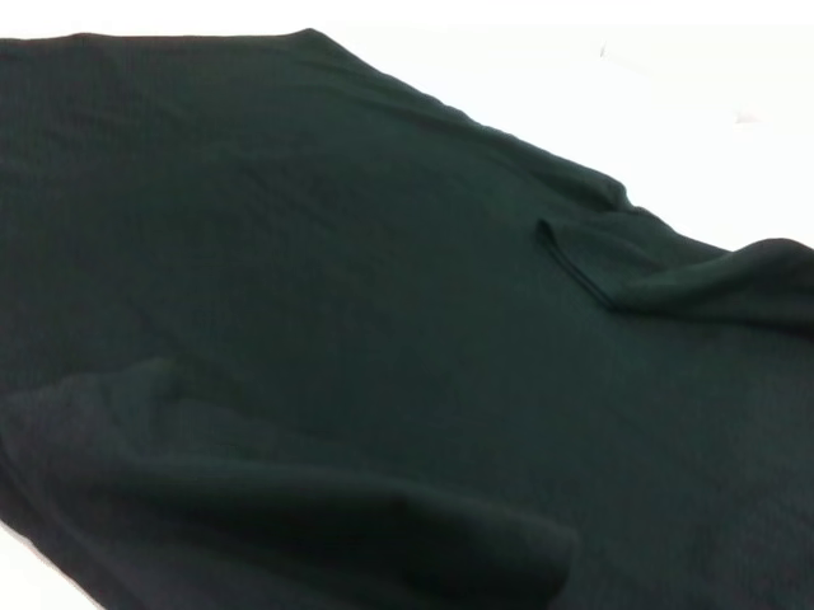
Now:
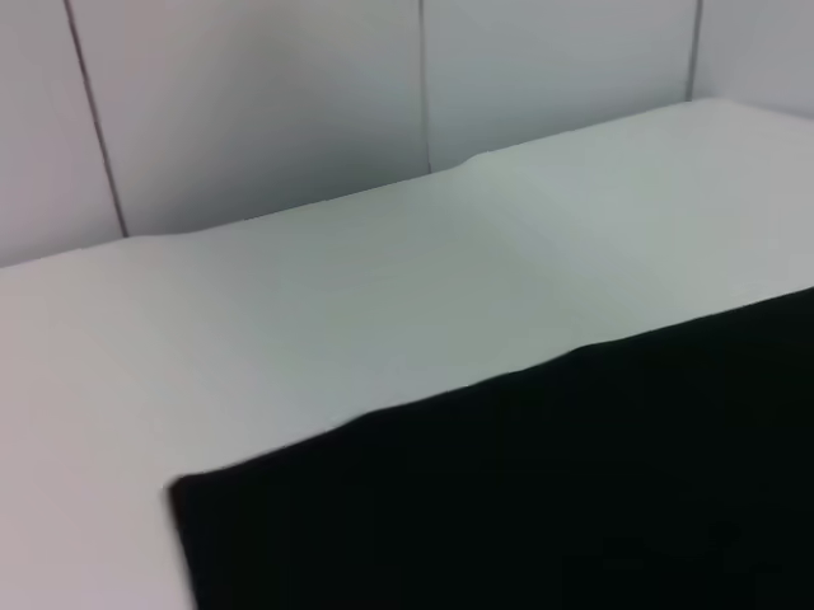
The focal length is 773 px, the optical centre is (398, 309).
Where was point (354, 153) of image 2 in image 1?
out of view
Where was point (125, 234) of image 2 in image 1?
out of view
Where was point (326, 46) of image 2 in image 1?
out of view
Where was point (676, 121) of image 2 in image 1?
out of view
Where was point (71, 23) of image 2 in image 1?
out of view
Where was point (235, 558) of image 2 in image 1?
out of view
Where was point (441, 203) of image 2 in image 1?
out of view
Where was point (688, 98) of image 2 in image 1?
out of view
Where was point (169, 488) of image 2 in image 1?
out of view
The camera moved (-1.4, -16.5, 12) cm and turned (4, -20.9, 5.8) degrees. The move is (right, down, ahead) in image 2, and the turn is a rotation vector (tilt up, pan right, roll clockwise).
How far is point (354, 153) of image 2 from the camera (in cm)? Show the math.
Match in image 1: out of view, so can't triangulate
Estimated depth ≈ 85.3 cm
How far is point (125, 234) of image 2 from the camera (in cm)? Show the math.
Match in image 1: out of view, so can't triangulate
Estimated depth ≈ 77.8 cm
